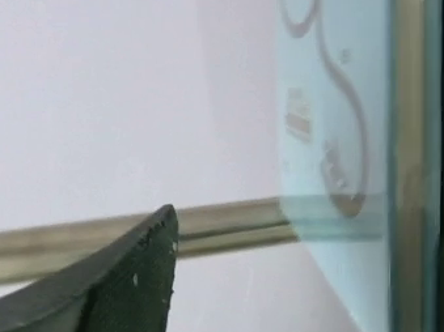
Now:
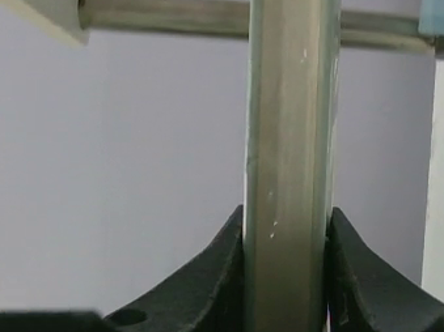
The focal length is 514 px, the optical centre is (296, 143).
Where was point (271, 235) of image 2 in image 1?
moved
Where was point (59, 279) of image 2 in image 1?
out of view
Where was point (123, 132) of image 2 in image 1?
out of view
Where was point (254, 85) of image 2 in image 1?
moved
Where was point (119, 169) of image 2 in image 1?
out of view
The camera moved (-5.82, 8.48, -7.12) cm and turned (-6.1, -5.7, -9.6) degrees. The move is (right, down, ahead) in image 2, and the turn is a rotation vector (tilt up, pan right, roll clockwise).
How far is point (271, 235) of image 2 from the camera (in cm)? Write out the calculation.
Match in image 1: it moved, so can't triangulate
Estimated depth: about 10.7 cm
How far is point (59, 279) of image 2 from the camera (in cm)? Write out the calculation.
Match in image 1: out of view, so can't triangulate
Estimated depth: about 63.7 cm
